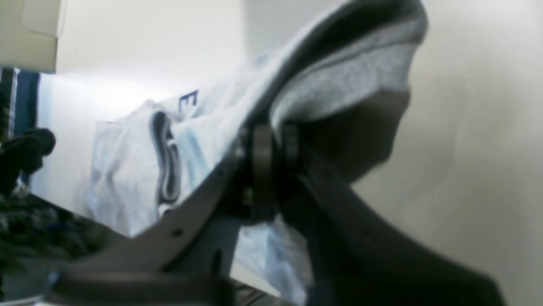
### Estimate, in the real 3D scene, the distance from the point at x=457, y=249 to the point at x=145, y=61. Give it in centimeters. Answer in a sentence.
The point at x=457, y=249 and the point at x=145, y=61 sit about 38.4 cm from each other.

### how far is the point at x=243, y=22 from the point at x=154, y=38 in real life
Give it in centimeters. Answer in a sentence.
The actual distance between the point at x=154, y=38 and the point at x=243, y=22 is close to 16.1 cm.

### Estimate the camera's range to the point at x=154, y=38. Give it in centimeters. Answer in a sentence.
The distance from the camera to the point at x=154, y=38 is 30.8 cm.

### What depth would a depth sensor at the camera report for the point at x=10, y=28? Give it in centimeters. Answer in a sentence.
The point at x=10, y=28 appears at a camera distance of 57.0 cm.

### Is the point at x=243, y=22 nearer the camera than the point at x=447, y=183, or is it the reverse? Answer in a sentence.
Looking at the point at x=243, y=22 and the point at x=447, y=183, what sits nearer the lens is the point at x=447, y=183.

